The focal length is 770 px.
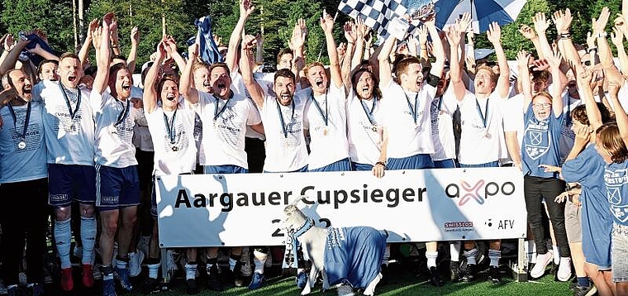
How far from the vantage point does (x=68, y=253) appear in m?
7.12

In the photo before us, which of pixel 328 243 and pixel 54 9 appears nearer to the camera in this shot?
pixel 328 243

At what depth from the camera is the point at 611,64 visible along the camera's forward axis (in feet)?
23.0

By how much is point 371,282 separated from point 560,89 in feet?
8.04

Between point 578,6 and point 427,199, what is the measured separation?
30.2 m

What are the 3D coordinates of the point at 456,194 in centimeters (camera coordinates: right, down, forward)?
(136, 45, 737)

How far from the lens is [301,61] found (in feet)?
27.8

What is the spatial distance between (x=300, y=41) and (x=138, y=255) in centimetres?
280

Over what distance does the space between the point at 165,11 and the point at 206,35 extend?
2688 centimetres

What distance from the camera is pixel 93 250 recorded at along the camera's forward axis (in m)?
7.46

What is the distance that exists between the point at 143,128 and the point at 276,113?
145 cm

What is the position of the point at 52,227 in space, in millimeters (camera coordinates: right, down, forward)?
(-2567, 783, 7582)

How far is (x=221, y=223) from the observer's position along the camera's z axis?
732 centimetres

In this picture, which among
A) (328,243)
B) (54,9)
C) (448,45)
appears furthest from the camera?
(54,9)

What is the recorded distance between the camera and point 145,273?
798 cm

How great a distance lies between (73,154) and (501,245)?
4469 mm

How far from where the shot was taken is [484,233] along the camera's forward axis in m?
7.45

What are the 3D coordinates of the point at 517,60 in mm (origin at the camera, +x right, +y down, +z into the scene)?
(1989, -851, 7543)

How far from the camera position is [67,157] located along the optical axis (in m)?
6.98

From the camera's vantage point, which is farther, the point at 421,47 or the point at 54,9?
the point at 54,9

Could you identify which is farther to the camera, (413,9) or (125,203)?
(413,9)

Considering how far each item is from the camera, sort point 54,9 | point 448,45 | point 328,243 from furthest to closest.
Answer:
point 54,9 > point 448,45 > point 328,243

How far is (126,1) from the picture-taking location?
117 ft
